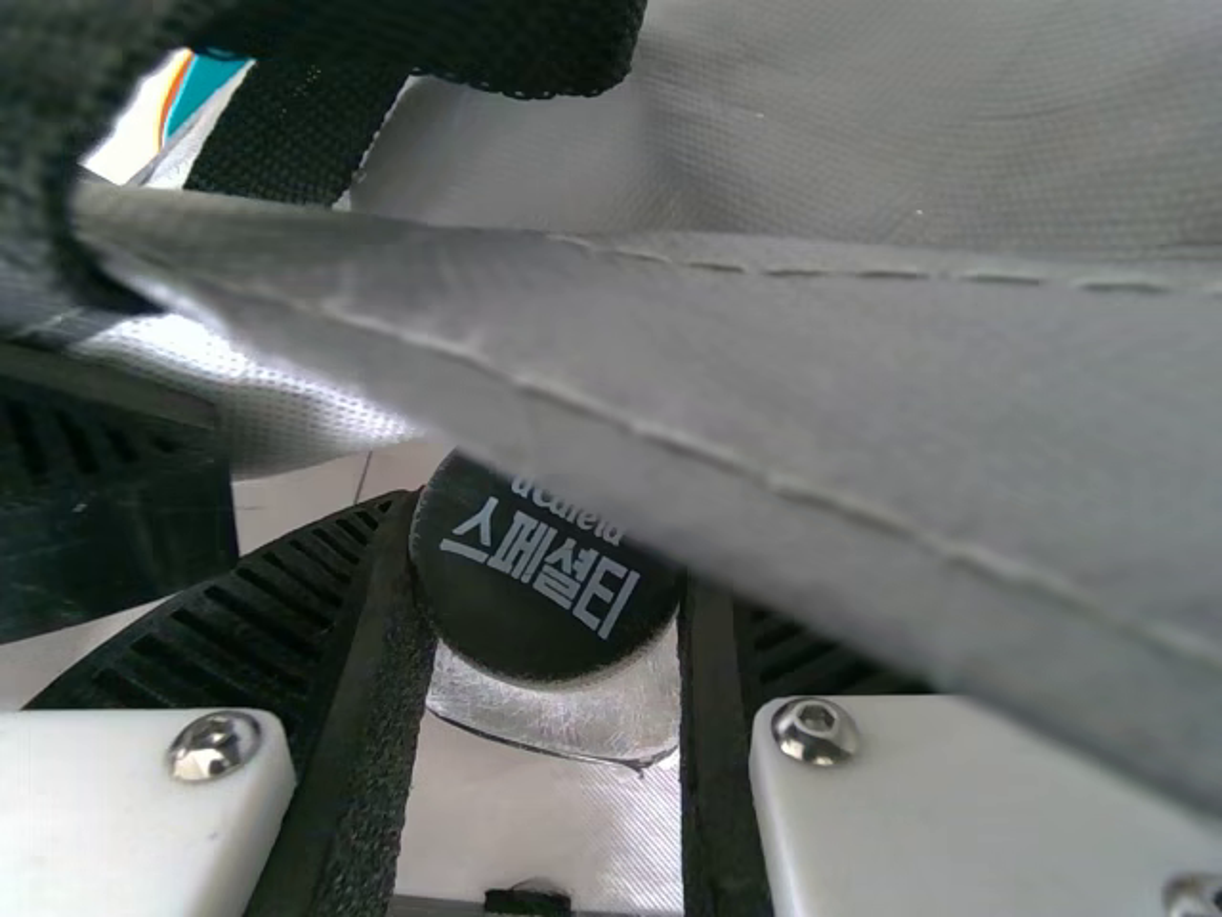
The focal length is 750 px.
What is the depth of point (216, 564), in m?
0.09
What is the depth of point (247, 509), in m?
0.25
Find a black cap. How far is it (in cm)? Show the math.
Location: (541, 593)
Edges: (413, 527), (644, 645)
Size in the image = sqrt((644 - 413)^2 + (645 - 527)^2) = 259 px
Real size: about 3.5 cm
Depth = focal length * real size / size in the image = 750 * 3.5 / 259 = 10.1 cm
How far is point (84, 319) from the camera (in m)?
0.08
